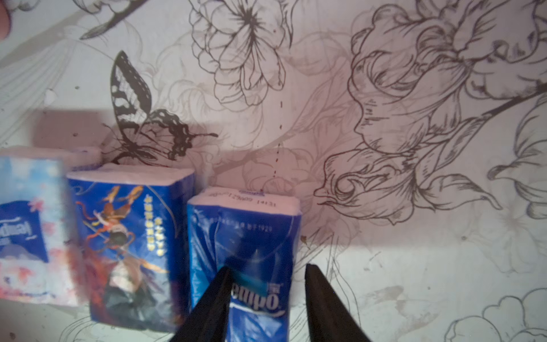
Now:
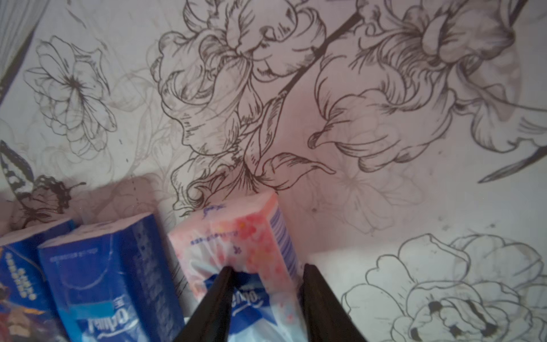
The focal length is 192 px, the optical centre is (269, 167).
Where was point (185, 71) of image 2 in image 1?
[392, 55]
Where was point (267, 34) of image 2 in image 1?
[499, 50]
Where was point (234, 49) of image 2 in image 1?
[457, 51]
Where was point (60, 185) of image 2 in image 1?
[184, 128]
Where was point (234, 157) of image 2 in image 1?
[405, 163]
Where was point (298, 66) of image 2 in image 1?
[515, 94]
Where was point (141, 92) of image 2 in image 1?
[330, 58]
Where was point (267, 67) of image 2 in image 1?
[483, 84]
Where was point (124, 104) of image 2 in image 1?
[302, 64]
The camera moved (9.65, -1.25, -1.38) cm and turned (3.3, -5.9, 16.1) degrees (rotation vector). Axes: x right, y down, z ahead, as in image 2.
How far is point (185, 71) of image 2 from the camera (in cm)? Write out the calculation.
Match in image 1: (392, 55)
Lens distortion: small, but non-square pixels can throw off triangulation
Estimated depth ~ 10.2 cm
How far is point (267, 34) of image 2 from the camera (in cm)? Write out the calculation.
Match in image 1: (499, 50)
Lens distortion: small, but non-square pixels can throw off triangulation
Estimated depth ~ 9.4 cm
